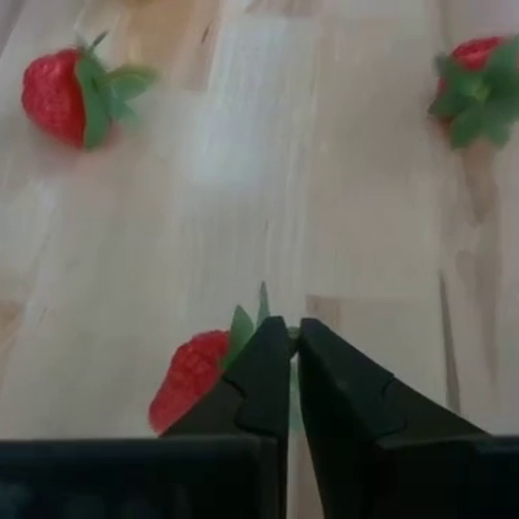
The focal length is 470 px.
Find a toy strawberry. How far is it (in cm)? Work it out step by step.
Location: (486, 100)
Endpoints: (494, 37), (498, 145)
Apparent size = √((498 - 494)² + (145 - 37)²) = 108 px
Real size ≈ 3.7 cm
Depth = focal length · real size / apparent size = 470 · 3.7 / 108 = 16.1 cm
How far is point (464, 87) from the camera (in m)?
0.158
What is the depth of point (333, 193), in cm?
16.5
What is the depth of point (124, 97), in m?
0.165
